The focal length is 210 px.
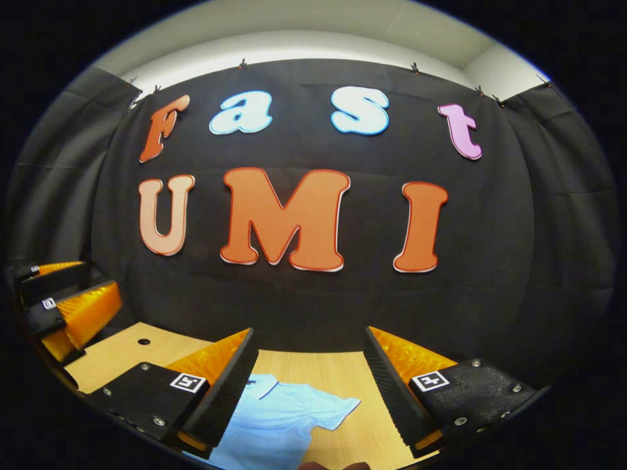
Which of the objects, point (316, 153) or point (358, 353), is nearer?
point (316, 153)

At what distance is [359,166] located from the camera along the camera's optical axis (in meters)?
0.548

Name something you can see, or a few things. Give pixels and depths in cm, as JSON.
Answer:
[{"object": "wooden table", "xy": [339, 375], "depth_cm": 47.9}]

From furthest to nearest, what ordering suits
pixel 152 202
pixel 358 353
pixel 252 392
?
pixel 358 353
pixel 152 202
pixel 252 392

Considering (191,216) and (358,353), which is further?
(358,353)

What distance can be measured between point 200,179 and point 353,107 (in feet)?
1.772

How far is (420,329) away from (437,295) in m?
0.158

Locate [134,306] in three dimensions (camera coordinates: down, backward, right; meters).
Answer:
(0.310, -0.542, -0.695)

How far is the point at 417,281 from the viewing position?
1.886 ft

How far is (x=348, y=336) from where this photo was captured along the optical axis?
0.604 meters

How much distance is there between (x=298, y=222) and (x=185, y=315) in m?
0.542

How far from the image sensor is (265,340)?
601 millimetres

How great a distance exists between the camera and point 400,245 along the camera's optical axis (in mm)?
563

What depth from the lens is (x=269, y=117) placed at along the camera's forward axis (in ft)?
1.781

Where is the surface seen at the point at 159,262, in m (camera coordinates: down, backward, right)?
(0.100, -0.559, -0.518)

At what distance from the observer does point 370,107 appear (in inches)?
21.37

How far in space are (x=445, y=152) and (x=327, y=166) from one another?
1.365 ft

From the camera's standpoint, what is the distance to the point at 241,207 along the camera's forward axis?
1.791 ft
